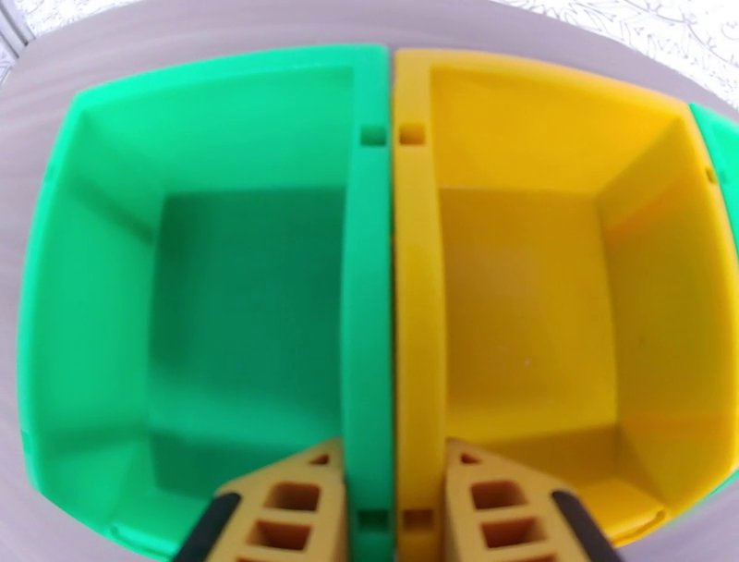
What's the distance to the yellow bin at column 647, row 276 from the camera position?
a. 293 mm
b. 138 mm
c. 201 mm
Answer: b
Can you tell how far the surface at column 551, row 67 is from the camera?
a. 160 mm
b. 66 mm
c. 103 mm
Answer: c
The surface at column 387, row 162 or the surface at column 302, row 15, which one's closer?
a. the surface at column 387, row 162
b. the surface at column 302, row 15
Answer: a
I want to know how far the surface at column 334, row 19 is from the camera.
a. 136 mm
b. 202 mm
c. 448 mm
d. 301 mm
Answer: b
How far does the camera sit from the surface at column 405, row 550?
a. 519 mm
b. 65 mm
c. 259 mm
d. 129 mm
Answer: b
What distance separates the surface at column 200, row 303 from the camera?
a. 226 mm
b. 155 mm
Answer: b
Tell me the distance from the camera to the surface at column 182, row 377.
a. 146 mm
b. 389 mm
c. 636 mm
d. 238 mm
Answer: a
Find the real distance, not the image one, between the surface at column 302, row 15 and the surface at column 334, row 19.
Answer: 23 mm.
